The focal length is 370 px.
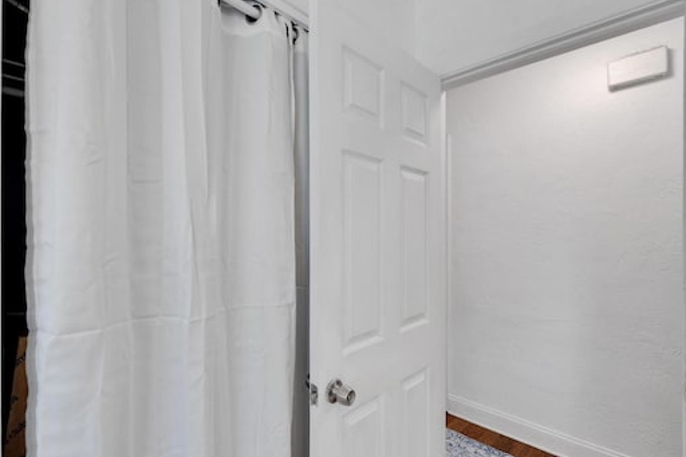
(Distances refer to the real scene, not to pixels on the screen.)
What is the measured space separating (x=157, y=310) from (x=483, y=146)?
8.09 ft

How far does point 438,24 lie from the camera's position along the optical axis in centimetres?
163

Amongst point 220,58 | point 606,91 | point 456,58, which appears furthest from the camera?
point 606,91

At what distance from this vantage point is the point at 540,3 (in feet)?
4.48

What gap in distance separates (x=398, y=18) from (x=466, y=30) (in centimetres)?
29

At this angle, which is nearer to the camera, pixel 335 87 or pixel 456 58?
pixel 335 87

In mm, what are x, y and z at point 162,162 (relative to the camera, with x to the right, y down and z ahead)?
(-428, -155, 834)

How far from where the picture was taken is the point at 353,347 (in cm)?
110

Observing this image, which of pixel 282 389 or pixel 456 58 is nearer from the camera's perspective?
pixel 282 389

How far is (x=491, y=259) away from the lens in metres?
2.64

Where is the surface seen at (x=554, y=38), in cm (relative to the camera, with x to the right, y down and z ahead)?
(73, -67, 133)

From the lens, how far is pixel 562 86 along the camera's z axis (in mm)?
2353

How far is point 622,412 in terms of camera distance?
215 cm

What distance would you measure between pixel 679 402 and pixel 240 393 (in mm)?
2279

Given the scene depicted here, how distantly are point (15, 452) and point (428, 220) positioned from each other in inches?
54.9

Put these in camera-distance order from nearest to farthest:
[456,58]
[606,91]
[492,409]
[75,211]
[75,211] < [456,58] < [606,91] < [492,409]

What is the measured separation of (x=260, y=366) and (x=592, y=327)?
2.08 m

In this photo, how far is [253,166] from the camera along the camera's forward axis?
40.5 inches

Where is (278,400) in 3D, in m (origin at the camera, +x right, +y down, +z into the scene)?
(-0.19, 0.49, 1.03)

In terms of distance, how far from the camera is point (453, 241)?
2832 millimetres

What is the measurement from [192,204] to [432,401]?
4.10 ft

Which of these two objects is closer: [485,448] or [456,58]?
[456,58]

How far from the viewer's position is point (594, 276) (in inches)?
88.0
